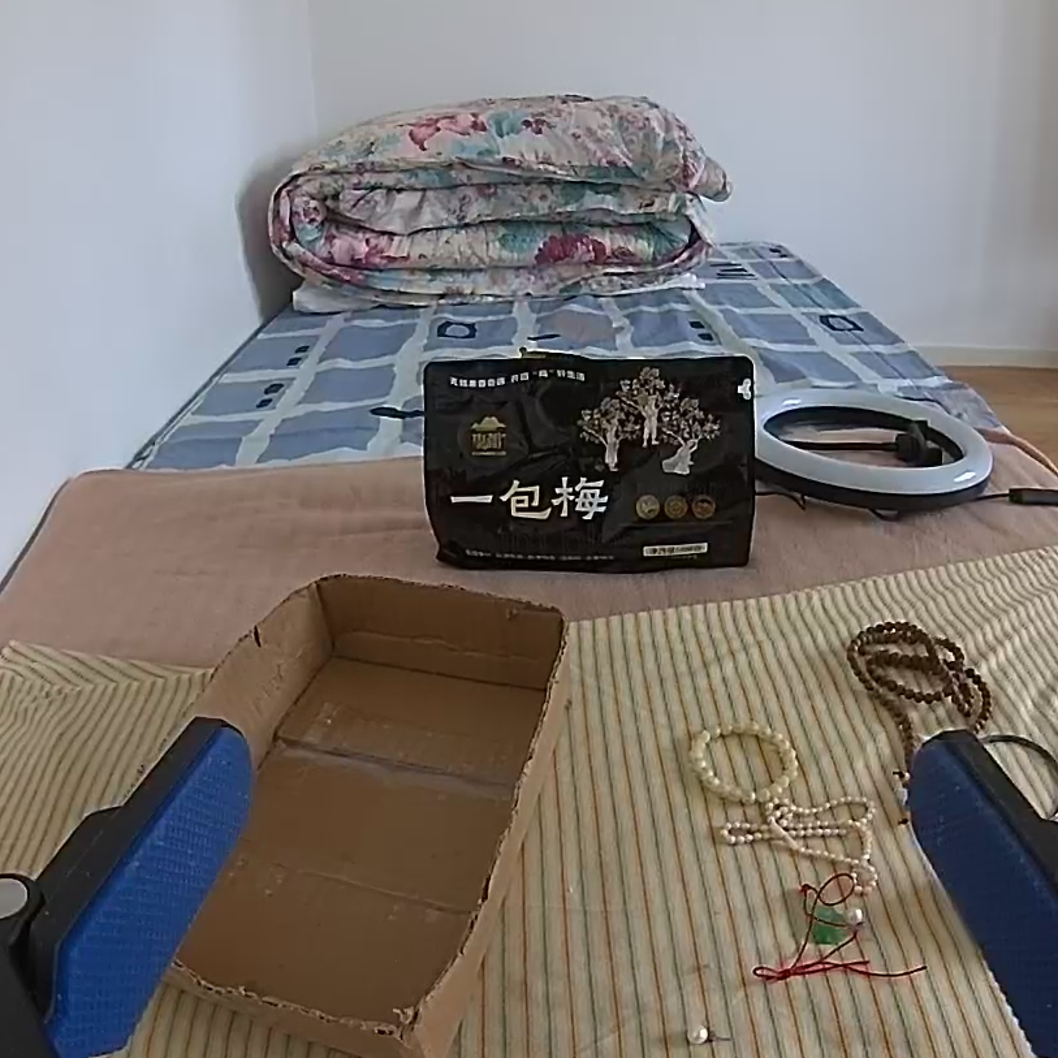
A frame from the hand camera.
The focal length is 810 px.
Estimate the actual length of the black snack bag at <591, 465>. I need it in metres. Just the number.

0.236

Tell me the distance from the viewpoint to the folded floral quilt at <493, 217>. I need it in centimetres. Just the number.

123.2

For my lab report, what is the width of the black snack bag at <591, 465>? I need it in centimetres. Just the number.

15.3

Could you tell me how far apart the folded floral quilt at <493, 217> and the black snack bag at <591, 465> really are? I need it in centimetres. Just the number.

80.3

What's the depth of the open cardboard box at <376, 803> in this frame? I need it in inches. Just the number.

15.3

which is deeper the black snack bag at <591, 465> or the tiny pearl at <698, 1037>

black snack bag

